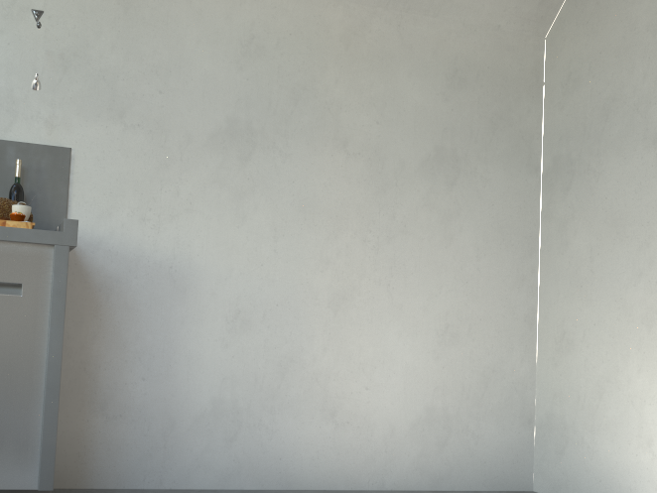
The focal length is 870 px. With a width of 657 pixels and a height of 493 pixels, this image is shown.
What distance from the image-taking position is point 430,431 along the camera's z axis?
4.29 meters

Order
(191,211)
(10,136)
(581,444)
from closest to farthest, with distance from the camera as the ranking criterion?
(10,136) → (191,211) → (581,444)

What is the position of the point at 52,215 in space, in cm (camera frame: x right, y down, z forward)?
(-120, -13, 368)

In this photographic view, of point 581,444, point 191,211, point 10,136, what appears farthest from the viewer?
point 581,444

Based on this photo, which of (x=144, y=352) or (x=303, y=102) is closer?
(x=144, y=352)

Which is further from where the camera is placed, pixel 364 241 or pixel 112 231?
pixel 364 241

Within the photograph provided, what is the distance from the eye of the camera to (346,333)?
4.17 m

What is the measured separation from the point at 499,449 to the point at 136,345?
6.26ft

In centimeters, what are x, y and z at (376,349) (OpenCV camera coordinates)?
(22, 50, 422)

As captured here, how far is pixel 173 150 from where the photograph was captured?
3.92 meters

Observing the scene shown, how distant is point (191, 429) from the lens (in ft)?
12.6

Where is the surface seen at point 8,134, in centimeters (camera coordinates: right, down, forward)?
(-137, -48, 365)

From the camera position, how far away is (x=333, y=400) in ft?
13.5

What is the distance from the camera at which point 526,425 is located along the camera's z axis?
4498mm

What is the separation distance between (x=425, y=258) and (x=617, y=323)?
929mm

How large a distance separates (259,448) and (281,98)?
1.65m

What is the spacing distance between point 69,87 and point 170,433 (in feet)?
5.23

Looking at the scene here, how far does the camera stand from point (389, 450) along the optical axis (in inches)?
165

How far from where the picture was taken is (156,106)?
3904mm

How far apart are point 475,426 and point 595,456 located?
1.92ft

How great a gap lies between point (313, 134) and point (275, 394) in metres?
1.25

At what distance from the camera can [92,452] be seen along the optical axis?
3.68m
